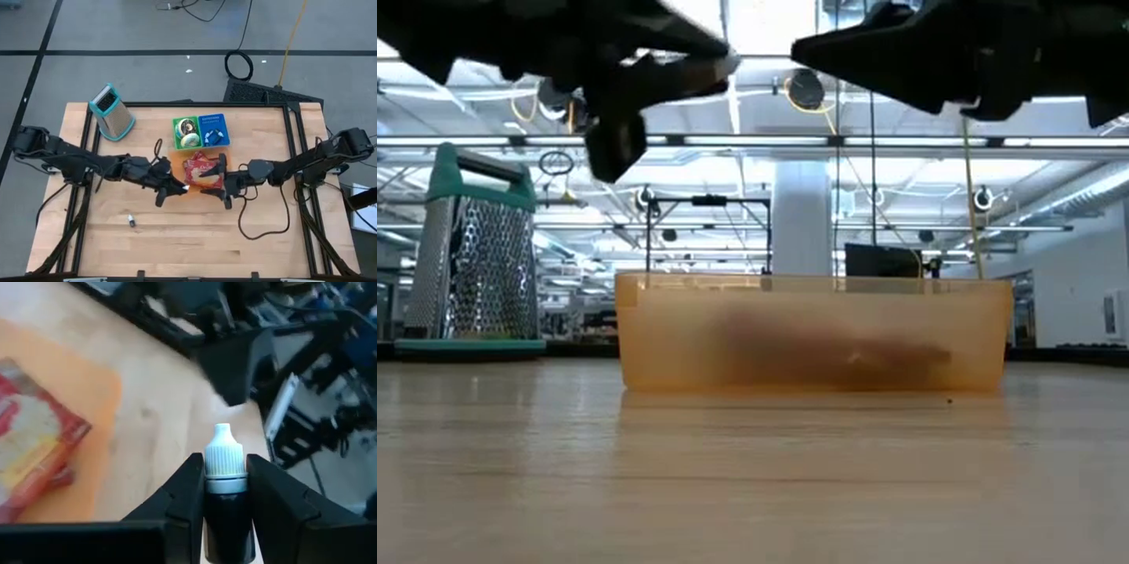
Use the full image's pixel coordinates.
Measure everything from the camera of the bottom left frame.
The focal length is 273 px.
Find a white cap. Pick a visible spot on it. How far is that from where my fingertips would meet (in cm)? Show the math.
Where the fingertips would meet: pixel (224, 463), depth ≈ 11.0 cm
White cap: pixel (225, 454), depth ≈ 10.2 cm
Ahead = object depth - fingertip depth = 10.2 - 11.0 = -0.8 cm
Right of the fingertips ≈ 0.0 cm
Down from the fingertips ≈ -0.5 cm
Distance = √(ahead² + right² + down²) = √((-0.8)² + 0.0² + (-0.5)²) = 0.9 cm
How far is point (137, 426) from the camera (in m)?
0.364
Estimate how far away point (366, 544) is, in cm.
3.9
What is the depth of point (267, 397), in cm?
64.3
